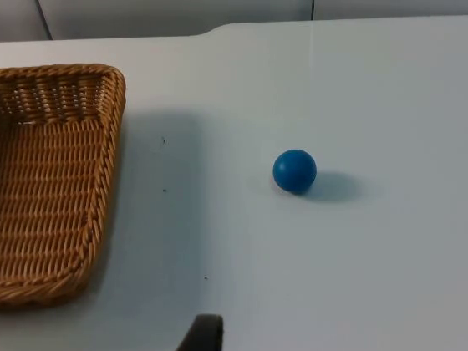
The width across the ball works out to 0.045 m.
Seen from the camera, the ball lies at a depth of 0.507 m.
